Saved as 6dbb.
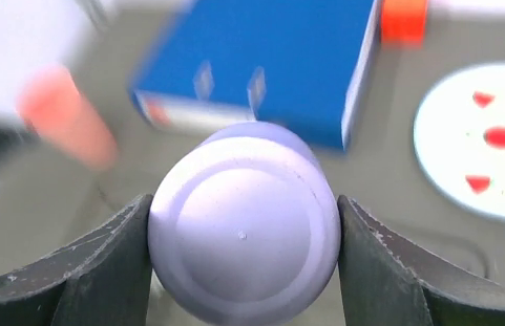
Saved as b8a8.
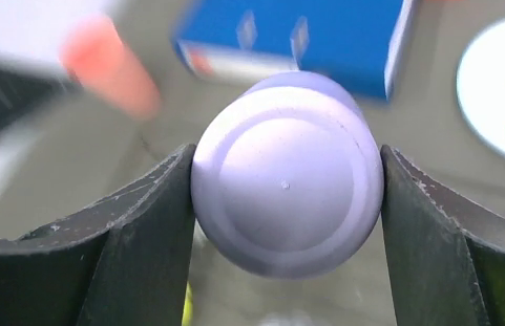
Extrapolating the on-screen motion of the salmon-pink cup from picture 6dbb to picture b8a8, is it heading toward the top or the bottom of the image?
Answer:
The top
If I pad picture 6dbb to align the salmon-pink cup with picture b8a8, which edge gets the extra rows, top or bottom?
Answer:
Bottom
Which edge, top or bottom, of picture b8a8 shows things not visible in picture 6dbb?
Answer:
Bottom
